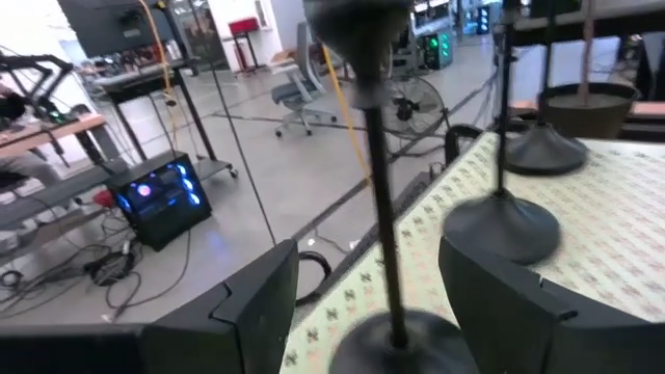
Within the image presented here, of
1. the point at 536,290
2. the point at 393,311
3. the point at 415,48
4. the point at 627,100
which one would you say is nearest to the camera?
the point at 536,290

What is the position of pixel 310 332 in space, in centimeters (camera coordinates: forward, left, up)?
(18.3, 1.4, -7.8)

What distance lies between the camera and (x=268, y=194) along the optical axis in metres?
2.468

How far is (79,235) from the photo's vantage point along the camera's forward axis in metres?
2.398

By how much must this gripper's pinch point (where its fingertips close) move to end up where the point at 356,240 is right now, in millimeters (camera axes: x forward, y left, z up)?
(1701, -106, -251)

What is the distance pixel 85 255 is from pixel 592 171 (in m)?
2.754

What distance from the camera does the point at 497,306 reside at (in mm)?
73

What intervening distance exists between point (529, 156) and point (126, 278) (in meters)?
2.230

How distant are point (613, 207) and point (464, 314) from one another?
19.2cm

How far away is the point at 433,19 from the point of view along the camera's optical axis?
459.2 cm

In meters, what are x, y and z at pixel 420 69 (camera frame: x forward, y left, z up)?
(4.357, -1.104, 1.575)

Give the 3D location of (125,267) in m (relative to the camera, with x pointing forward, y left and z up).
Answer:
(1.999, 1.259, -0.463)

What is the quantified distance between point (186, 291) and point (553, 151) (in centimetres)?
183.6

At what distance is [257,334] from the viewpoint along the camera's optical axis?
2.69 inches

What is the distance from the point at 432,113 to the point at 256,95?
3.241 meters

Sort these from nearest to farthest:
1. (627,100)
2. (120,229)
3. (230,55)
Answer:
(627,100) → (120,229) → (230,55)

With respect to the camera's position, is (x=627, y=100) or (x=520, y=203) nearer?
(x=520, y=203)

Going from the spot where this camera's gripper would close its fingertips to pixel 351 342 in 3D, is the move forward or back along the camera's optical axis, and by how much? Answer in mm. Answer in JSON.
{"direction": "forward", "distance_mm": 44}

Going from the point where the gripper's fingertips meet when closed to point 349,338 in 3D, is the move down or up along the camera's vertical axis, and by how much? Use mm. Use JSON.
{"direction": "down", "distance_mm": 51}

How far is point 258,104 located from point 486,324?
4.808 metres

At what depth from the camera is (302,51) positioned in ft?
11.394

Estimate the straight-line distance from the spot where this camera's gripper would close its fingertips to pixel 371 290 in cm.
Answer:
9.7

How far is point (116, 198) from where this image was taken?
6.594 feet

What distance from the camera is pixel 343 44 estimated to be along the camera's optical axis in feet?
0.240

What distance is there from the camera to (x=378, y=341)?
141 mm

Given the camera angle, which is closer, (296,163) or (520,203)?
(520,203)

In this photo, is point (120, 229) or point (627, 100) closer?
point (627, 100)
